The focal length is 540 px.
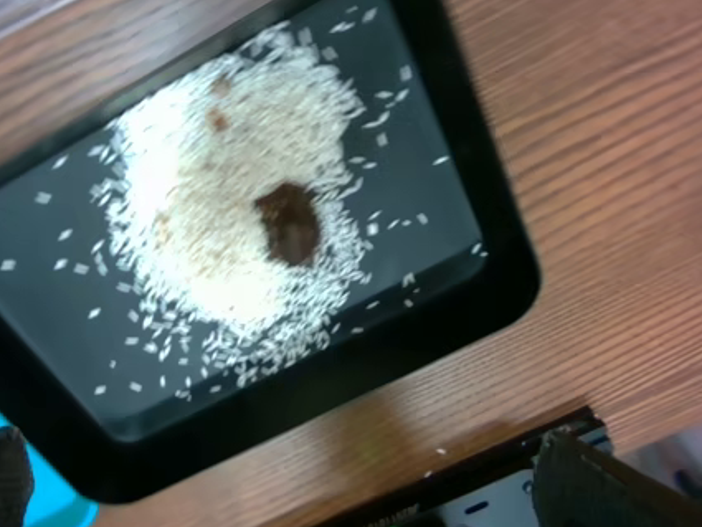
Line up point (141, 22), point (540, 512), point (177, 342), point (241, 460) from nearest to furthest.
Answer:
point (540, 512) < point (141, 22) < point (177, 342) < point (241, 460)

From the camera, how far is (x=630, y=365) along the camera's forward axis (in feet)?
1.215

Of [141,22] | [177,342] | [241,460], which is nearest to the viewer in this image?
[141,22]

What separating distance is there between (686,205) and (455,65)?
17.8cm

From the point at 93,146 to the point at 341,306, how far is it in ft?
0.511

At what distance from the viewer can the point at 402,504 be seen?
0.360m

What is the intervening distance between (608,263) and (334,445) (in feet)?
0.656

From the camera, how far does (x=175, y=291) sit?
0.282 meters

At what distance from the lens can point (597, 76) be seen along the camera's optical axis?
0.286 m

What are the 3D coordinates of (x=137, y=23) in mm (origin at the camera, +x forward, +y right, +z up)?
(230, -96, 108)

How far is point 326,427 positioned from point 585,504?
27.3cm

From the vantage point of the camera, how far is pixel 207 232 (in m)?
0.271

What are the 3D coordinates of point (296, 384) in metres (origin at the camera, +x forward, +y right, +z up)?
(0.309, -0.032, -0.070)

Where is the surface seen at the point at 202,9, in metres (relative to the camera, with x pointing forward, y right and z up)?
(0.234, -0.067, 0.115)

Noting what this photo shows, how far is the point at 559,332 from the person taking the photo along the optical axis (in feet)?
1.143

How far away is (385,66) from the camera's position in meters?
0.259

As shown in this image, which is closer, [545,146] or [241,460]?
[545,146]

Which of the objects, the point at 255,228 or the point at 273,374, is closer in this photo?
the point at 255,228

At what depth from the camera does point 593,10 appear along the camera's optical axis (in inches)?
10.72

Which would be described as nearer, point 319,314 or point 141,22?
point 141,22

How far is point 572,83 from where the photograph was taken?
0.285 metres

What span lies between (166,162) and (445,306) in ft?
0.559

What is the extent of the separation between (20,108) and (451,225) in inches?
8.87
